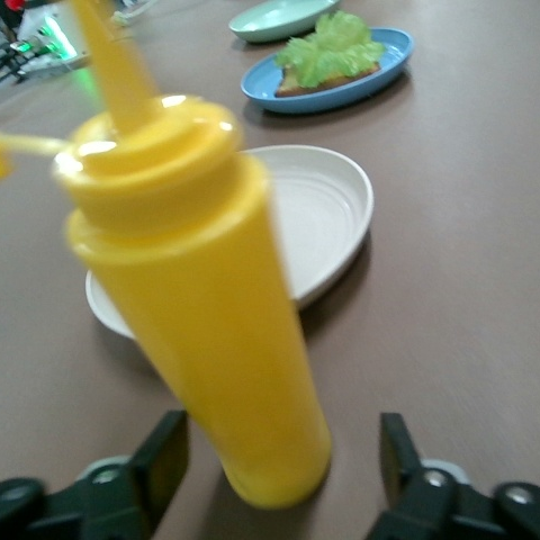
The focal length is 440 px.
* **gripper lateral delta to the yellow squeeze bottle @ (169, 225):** Left: 0.02 meters.
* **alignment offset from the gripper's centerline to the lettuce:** Right: 0.04 meters / up: 0.26 meters.
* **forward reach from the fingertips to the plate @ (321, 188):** 0.17 meters.
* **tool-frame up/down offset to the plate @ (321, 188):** Up: 0.10 meters.
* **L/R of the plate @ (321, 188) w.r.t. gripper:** Right.
